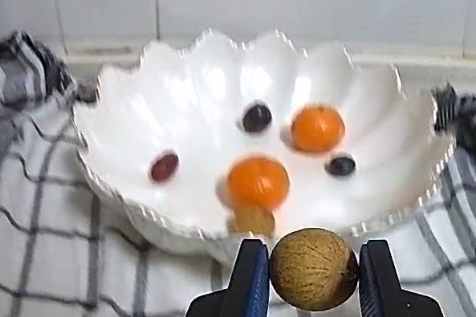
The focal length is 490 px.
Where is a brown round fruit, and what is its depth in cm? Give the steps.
Position in the image: (311, 262)
Edge pixels: (313, 228), (313, 310)
Size in pixels = 310 - 228 = 82 px
True size ≈ 2.1 cm
Distance from the camera = focal length × true size / size in pixels = 490 × 2.1 / 82 = 12.5 cm
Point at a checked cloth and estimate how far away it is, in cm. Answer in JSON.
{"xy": [30, 276], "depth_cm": 28.5}
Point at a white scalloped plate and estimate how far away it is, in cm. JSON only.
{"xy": [182, 102], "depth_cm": 43.7}
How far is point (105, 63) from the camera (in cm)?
47.5
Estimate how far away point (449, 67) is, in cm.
54.7
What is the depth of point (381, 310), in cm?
9.0
